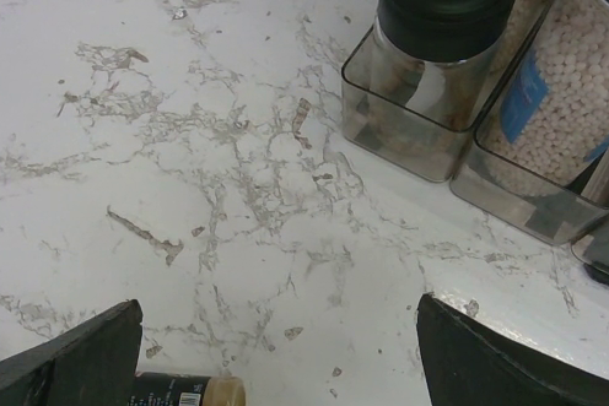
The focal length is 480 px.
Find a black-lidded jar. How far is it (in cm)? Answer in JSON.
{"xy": [443, 10], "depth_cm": 20.7}
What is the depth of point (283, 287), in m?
0.294
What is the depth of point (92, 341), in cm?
11.2
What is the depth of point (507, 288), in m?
0.279
